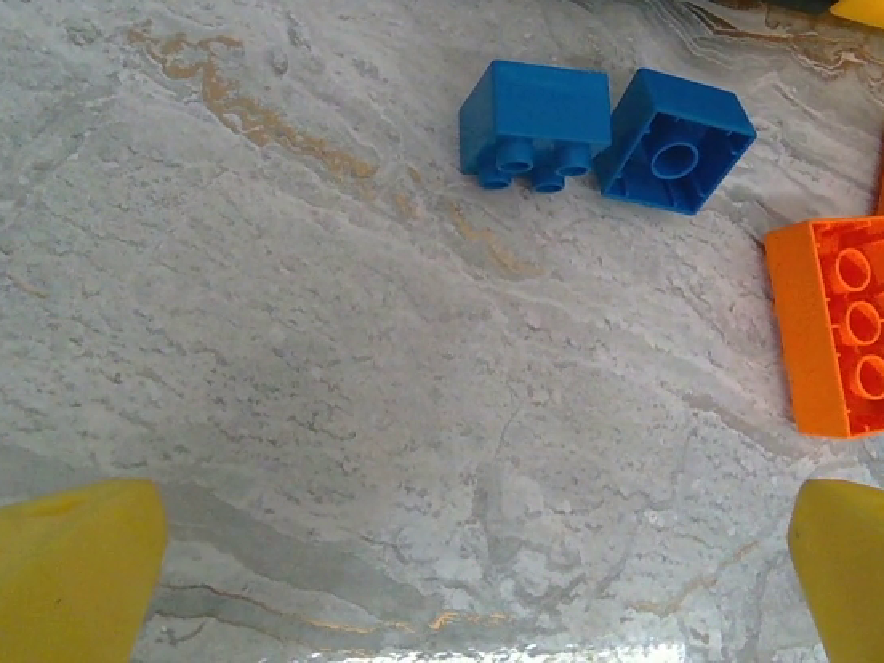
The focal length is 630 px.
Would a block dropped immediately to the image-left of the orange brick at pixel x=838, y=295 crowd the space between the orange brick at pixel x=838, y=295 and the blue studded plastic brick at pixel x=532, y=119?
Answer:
Yes
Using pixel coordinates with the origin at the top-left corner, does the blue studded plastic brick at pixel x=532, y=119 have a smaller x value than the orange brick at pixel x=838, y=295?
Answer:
Yes
